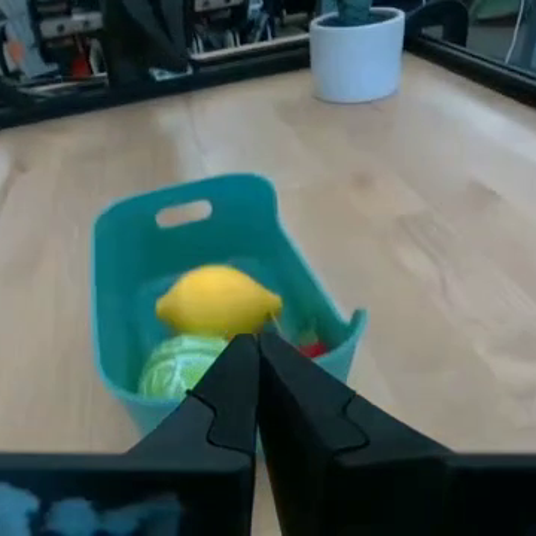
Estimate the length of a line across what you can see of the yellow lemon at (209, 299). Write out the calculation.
Real size: about 5.3 cm
Edge pixels: (165, 296), (280, 306)
Size in the image = sqrt((280 - 165)^2 + (306 - 296)^2) = 115 px
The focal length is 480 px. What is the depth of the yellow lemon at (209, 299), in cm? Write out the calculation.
Depth = focal length * real size / size in the image = 480 * 5.3 / 115 = 22.1 cm
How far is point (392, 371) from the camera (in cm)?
21.8
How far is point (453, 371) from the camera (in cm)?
21.3
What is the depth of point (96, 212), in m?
0.375
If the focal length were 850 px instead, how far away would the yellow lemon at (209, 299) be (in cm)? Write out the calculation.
Depth = focal length * real size / size in the image = 850 * 5.3 / 115 = 39.2 cm
